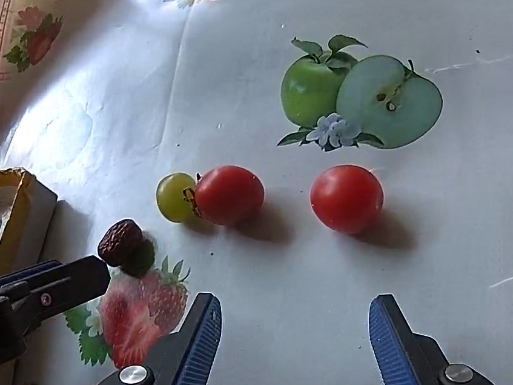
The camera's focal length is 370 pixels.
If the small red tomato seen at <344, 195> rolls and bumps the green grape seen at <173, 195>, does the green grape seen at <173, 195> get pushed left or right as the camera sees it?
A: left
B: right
A
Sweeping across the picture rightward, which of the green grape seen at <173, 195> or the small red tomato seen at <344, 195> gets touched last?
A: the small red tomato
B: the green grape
A
